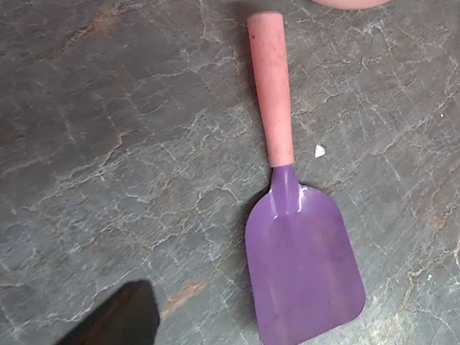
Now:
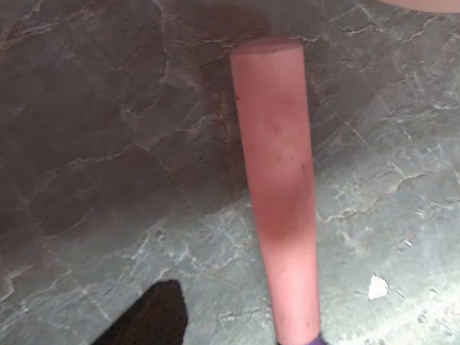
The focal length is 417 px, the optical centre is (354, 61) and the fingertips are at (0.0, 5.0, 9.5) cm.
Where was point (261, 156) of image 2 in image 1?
[266, 62]
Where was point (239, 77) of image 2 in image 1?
[253, 25]
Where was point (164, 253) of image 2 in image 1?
[205, 127]
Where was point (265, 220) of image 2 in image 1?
[265, 98]
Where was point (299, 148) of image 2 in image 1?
[284, 61]
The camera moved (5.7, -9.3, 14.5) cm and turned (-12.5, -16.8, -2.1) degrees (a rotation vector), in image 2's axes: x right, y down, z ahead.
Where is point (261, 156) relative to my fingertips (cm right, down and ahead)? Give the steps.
Match in image 1: (266, 62)
Lens distortion: small
Corrected for the turn = (266, 62) rotated by (12.5, 16.8, 2.1) degrees = (391, -31)
Parallax in y = -31 − 156 = -187 px
Pixels from centre = -31 − 61 = -92 px
Depth = (focal length × move down − pixels from centre × move ahead) ÷ parallax = (417 × (-9.3) − (-92) × 14.5) ÷ (-187) = (-3878.1 − (-1334)) ÷ (-187) = -2544.1 ÷ (-187) = 13.6 cm
Right of the camera ≈ -3.0 cm
Down from the camera ≈ 2.9 cm
Offset = (right, down, depth) − fingertips = (-3.0, 2.9, 13.6) − (0.0, 5.0, 9.5) = (-3.0, -2.1, 4.1) cm
Between the fingers? no
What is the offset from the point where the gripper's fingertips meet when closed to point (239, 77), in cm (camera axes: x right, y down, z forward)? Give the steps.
Match in image 1: (253, 25)
Lens distortion: small
Corrected for the turn = (253, 25) rotated by (12.5, 16.8, 2.1) degrees = (379, -70)
Parallax in y = -70 − 77 = -147 px
Pixels from centre = -70 − 61 = -131 px
Depth = (focal length × move down − pixels from centre × move ahead) ÷ parallax = (417 × (-9.3) − (-131) × 14.5) ÷ (-147) = (-3878.1 − (-1899.5)) ÷ (-147) = -1978.6 ÷ (-147) = 13.5 cm
Right of the camera = (x − centre x) × depth ÷ focal length = (239 − 354) × 13.5 ÷ 417 = -3.7 cm
Down from the camera = (y − centre y) × depth ÷ focal length = (77 − 61) × 13.5 ÷ 417 = 0.5 cm
Offset = (right, down, depth) − fingertips = (-3.7, 0.5, 13.5) − (0.0, 5.0, 9.5) = (-3.7, -4.5, 4.0) cm
Between the fingers? no
